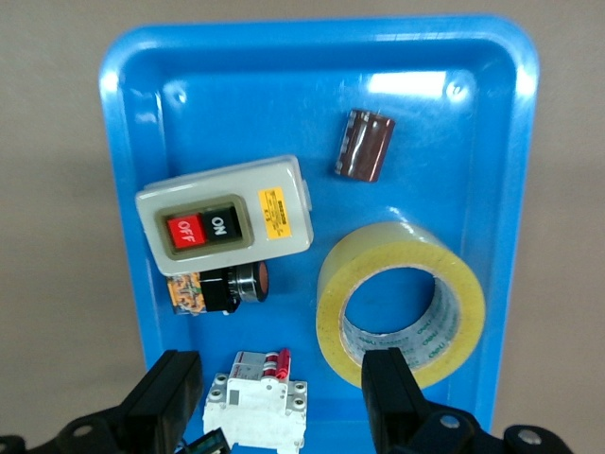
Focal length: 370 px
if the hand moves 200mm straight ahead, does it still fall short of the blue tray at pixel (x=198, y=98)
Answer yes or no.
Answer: No
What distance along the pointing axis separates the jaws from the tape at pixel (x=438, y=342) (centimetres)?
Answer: Around 8.7cm forward.
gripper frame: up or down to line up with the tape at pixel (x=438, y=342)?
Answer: For pointing at the tape at pixel (x=438, y=342), the required vertical shift in gripper coordinates is down.
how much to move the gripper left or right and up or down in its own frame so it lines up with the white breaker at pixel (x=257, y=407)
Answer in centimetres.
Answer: The in-plane displacement from the gripper axis to the white breaker at pixel (x=257, y=407) amounts to 2.6cm to the left and 7.8cm down.
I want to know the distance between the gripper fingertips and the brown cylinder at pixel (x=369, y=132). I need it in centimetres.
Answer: Roughly 14.6cm.
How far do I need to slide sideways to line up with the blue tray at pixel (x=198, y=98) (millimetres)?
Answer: Roughly 62mm to the left for the blue tray at pixel (x=198, y=98).
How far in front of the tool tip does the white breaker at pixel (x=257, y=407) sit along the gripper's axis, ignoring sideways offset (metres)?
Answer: 0.101m ahead.
